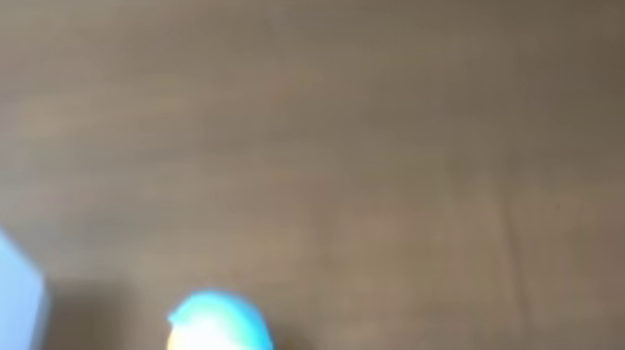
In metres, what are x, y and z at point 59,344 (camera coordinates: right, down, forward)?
(-0.145, 0.097, 0.383)

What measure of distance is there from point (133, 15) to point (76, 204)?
0.654ft

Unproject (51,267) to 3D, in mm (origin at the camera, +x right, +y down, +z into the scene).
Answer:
(-164, 58, 421)

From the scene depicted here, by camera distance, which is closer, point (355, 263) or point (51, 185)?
point (355, 263)

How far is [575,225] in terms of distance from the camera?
1.210ft

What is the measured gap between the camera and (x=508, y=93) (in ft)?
1.433

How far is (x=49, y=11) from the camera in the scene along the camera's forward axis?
0.607 m

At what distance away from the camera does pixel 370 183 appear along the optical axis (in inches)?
16.26

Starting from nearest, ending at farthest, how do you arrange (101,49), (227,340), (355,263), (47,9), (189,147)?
(227,340) → (355,263) → (189,147) → (101,49) → (47,9)

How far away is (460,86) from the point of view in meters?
0.449

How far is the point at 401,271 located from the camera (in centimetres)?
37.1

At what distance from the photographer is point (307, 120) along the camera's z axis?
0.457 meters

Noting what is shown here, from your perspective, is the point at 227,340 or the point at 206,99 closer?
the point at 227,340

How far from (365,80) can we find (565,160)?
0.142 meters

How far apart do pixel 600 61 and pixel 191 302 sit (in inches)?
11.71

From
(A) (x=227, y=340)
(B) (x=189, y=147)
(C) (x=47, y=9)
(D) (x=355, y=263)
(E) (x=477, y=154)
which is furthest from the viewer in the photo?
(C) (x=47, y=9)

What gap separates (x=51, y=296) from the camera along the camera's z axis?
406mm

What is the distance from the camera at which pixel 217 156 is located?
0.453 m

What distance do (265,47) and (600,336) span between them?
30.7cm

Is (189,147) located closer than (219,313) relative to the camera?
No

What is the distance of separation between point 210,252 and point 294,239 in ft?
0.167

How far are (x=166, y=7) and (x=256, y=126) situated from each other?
178 mm

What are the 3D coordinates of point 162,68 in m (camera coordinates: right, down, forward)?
(-0.116, -0.083, 0.523)
